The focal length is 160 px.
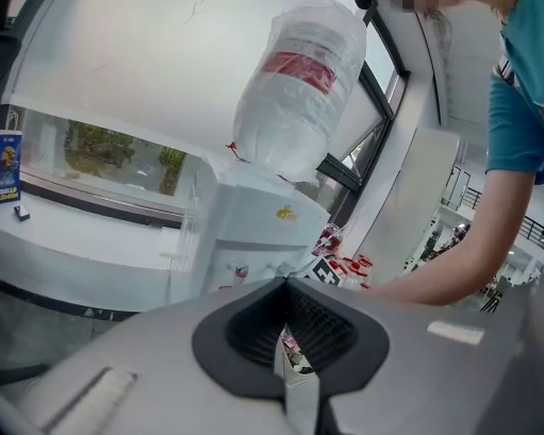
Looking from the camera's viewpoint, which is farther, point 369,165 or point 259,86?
point 369,165

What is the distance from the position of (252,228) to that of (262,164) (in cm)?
13.6

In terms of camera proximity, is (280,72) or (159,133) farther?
(159,133)

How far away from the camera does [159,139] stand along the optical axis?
0.608 metres

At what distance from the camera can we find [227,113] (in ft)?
2.196

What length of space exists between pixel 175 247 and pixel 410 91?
2.394m

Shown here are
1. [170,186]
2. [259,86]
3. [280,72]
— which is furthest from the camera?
[170,186]

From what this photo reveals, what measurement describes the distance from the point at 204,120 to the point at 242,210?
64.0 cm

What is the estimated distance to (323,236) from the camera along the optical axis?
50.18 inches

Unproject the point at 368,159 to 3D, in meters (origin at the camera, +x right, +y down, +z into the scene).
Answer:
(0.955, -0.572, 1.356)

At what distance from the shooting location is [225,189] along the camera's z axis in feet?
0.766

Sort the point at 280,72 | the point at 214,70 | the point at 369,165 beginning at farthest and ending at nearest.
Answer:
the point at 369,165, the point at 214,70, the point at 280,72

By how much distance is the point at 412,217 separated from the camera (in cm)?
104.4

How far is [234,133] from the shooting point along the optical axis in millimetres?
328

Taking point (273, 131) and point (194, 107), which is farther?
point (194, 107)

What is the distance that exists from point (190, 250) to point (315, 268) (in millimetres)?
242

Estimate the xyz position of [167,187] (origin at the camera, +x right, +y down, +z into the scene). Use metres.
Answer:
(-0.575, -0.153, 0.800)

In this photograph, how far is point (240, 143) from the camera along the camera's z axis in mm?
324

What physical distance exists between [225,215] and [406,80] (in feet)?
7.450

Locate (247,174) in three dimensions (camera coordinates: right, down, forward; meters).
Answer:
(-0.048, -0.082, 0.304)

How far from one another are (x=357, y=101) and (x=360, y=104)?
0.056 metres

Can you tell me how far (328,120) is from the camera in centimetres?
29.4

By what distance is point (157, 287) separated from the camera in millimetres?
551
